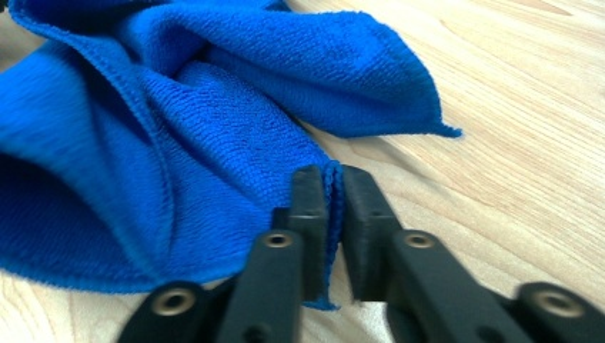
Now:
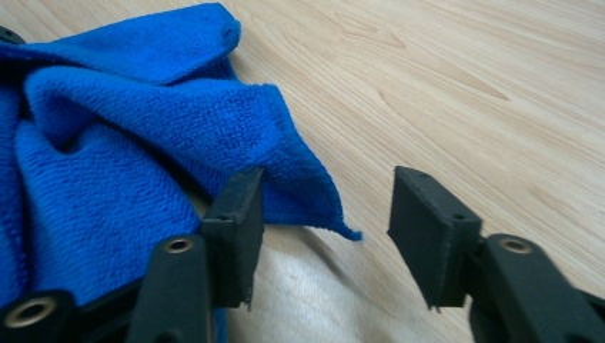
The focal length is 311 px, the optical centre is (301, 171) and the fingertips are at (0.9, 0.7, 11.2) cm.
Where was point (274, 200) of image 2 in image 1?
[368, 114]
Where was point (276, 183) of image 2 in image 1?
[378, 91]
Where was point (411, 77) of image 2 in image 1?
[468, 3]
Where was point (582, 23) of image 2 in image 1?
out of view
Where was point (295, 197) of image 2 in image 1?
[389, 107]
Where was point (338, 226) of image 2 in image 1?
[437, 127]
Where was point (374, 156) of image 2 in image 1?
[445, 76]
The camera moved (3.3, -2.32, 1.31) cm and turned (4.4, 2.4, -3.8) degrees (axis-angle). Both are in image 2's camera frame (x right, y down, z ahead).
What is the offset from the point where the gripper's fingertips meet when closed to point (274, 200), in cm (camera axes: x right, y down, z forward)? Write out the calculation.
Match in image 1: (368, 114)
Lens distortion: small
With the camera's turn undone = (368, 114) rotated by (-4.4, -2.4, 3.8) degrees = (357, 143)
Disparity in x = 357 − 274 = 83 px
Pixels from centre = 357 − 301 = 56 px
Depth = (focal length × move right − pixels from centre × move ahead) / disparity = (311 × 3.3 − 56 × 1.31) / 83 = (1026.3 − 73.36) / 83 = 952.94 / 83 = 11.5 cm
Right of the camera = (x − centre x) × depth / focal length = (274 − 301) × 11.5 / 311 = -1.0 cm
Down from the camera = (y − centre y) × depth / focal length = (200 − 171) × 11.5 / 311 = 1.1 cm
From the fingertips = (right, down, depth) − fingertips = (-1.0, 1.1, 11.5) − (0.9, 0.7, 11.2) = (-1.9, 0.4, 0.3) cm
If I closed now, would that point be between the fingertips? yes
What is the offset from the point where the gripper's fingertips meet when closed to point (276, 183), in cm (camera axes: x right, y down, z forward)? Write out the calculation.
Match in image 1: (378, 91)
Lens distortion: small
With the camera's turn undone = (378, 91) rotated by (-4.4, -2.4, 3.8) degrees = (367, 121)
Disparity in x = 367 − 276 = 91 px
Pixels from centre = 367 − 301 = 66 px
Depth = (focal length × move right − pixels from centre × move ahead) / disparity = (311 × 3.3 − 66 × 1.31) / 91 = (1026.3 − 86.46) / 91 = 939.84 / 91 = 10.3 cm
Right of the camera = (x − centre x) × depth / focal length = (276 − 301) × 10.3 / 311 = -0.8 cm
Down from the camera = (y − centre y) × depth / focal length = (183 − 171) × 10.3 / 311 = 0.4 cm
From the fingertips = (right, down, depth) − fingertips = (-0.8, 0.4, 10.3) − (0.9, 0.7, 11.2) = (-1.7, -0.3, -0.9) cm
If I closed now, would that point be between the fingertips? yes
